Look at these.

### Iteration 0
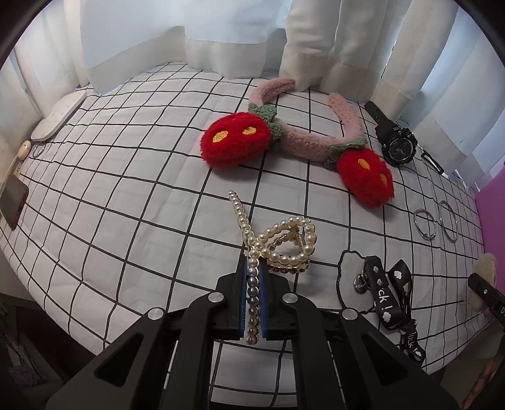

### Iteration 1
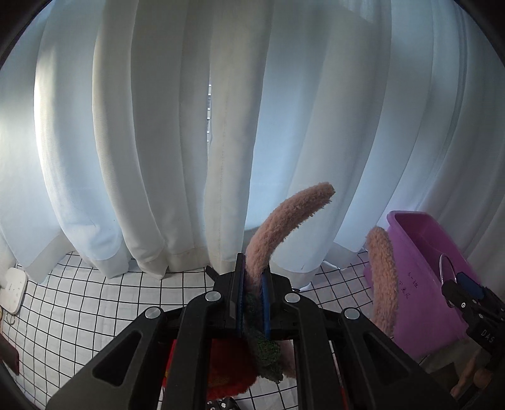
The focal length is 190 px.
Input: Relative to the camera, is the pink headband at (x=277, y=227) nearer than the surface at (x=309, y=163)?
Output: Yep
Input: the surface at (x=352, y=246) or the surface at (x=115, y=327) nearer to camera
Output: The surface at (x=115, y=327) is the nearer one.
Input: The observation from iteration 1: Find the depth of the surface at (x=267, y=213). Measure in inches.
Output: Looks like 15.2in.
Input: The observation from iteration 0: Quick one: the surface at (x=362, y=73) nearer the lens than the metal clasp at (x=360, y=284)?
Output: Nope
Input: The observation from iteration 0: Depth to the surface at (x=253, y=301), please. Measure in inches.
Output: It's 3.7in away.
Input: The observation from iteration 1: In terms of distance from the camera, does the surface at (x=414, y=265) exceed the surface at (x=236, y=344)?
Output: Yep
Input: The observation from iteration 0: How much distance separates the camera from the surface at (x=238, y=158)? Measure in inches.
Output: Approximately 6.2in.
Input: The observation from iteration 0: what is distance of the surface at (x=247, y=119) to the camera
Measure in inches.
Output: Depth: 6.3in.
